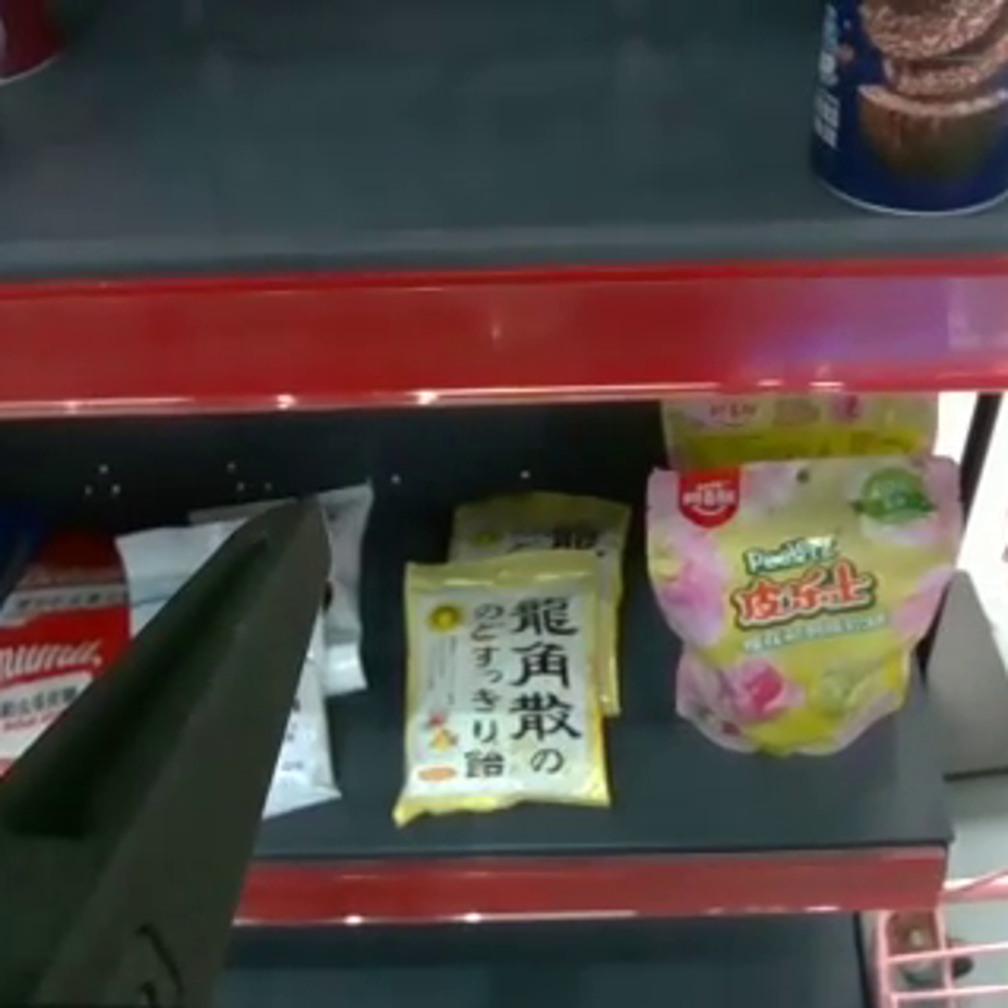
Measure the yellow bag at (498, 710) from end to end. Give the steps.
Real size ~ 17.3 cm
Endpoints: (492, 560), (502, 806)
Size in pixels = sqrt((502 - 492)**2 + (806 - 560)**2) = 246 px
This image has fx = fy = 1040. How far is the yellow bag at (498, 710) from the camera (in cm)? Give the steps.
Distance from the camera = focal length * real size / size in pixels = 1040 * 17.3 / 246 = 73.1 cm
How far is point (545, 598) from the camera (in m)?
0.71
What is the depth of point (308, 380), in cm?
31.0
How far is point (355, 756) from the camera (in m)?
0.68
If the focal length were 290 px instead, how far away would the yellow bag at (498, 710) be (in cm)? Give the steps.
Distance from the camera = focal length * real size / size in pixels = 290 * 17.3 / 246 = 20.4 cm
